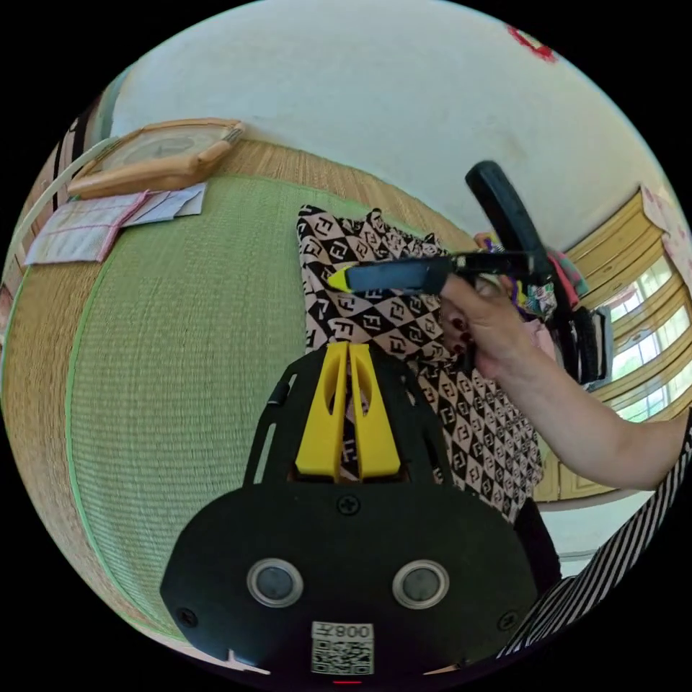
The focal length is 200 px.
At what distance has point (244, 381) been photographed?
0.558ft

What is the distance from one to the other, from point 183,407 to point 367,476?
0.168 metres

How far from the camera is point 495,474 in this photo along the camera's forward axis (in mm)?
249

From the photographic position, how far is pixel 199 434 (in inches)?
5.33

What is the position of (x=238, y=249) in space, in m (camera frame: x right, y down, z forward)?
(-0.139, -0.127, 0.212)

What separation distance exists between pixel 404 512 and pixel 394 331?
0.208m

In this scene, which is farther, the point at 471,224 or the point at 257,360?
the point at 471,224

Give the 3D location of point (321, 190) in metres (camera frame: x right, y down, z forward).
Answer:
(-0.061, -0.333, 0.339)

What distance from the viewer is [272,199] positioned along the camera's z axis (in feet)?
0.885

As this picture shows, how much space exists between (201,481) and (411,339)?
26.9 cm

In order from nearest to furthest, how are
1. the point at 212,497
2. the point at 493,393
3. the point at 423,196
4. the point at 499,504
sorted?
the point at 212,497 → the point at 499,504 → the point at 493,393 → the point at 423,196

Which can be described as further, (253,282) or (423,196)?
(423,196)

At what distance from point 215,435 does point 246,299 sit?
0.457ft

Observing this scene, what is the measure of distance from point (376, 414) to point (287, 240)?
270 millimetres

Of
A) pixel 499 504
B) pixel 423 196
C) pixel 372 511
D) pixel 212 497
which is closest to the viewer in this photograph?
pixel 372 511

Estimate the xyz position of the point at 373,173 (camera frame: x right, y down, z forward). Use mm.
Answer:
(75, -577, 503)

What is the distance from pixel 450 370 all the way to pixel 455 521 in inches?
11.29

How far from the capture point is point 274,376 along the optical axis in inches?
7.29

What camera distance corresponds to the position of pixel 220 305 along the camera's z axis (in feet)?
0.597

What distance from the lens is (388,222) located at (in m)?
0.400

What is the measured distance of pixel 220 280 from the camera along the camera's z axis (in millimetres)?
190

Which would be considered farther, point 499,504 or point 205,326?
point 499,504

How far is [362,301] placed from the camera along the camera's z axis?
0.235 meters
